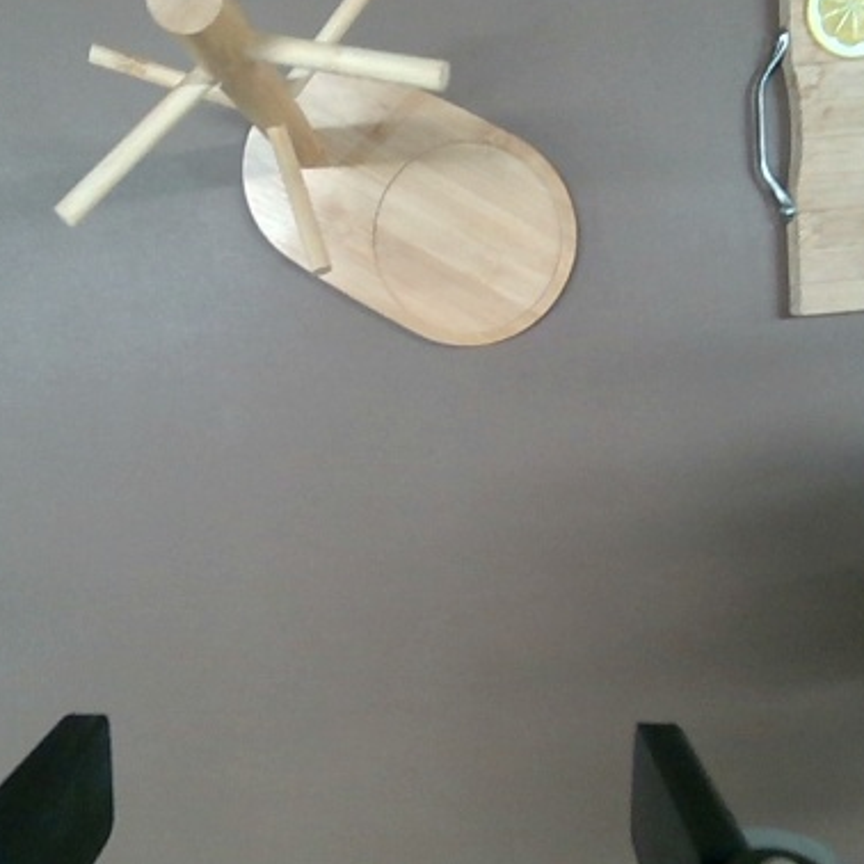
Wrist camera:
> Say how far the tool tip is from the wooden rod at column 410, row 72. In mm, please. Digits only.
226
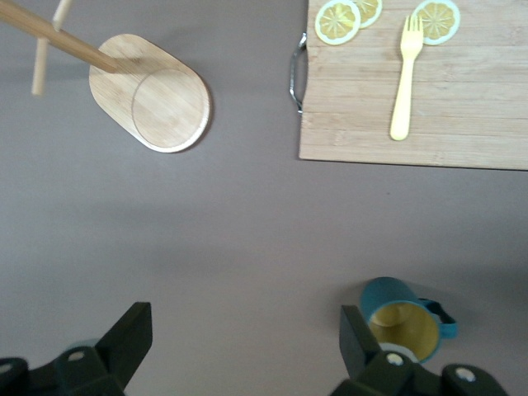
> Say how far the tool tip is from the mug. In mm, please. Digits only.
370
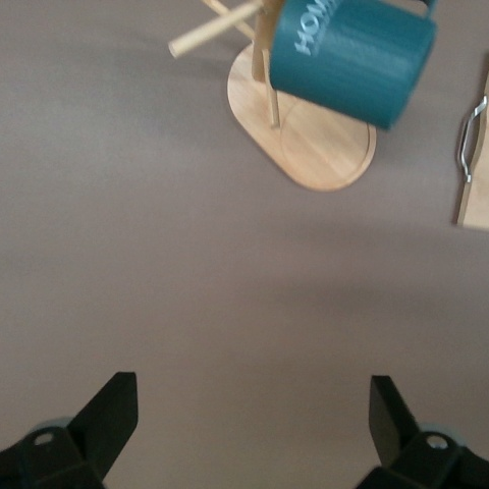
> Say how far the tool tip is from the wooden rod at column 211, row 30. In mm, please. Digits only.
243
